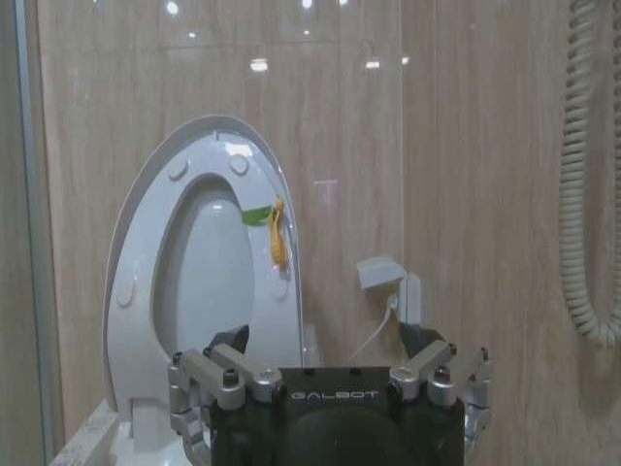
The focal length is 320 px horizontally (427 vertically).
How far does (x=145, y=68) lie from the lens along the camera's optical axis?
0.92 meters

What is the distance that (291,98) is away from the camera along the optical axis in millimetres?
930

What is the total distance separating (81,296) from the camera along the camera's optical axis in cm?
96.0

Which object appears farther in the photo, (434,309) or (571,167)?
(434,309)

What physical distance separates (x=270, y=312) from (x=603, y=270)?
0.47 meters

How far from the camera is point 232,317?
0.66 metres

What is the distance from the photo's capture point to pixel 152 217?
2.082 feet

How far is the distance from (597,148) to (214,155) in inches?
23.89

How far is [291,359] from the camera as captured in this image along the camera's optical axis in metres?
0.58

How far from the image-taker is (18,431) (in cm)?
90.3

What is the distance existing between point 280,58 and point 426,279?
62.3 centimetres

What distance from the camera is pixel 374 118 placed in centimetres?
93.4

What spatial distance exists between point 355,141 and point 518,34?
535 mm

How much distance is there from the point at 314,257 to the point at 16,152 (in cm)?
89.8

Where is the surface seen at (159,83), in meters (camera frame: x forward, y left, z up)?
(0.925, 0.459, 0.346)

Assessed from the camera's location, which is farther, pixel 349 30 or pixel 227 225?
pixel 349 30

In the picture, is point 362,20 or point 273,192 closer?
point 273,192

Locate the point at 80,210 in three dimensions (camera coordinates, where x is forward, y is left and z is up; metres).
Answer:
(0.950, 0.719, 0.063)

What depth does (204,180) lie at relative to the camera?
66.2 centimetres

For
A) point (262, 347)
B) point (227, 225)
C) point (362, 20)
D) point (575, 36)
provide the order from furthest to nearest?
point (362, 20)
point (227, 225)
point (262, 347)
point (575, 36)

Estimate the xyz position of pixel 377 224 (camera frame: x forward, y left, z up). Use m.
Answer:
(0.957, -0.198, 0.030)

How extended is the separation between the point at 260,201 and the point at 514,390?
485mm

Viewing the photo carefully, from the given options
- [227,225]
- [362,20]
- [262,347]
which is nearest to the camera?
[262,347]
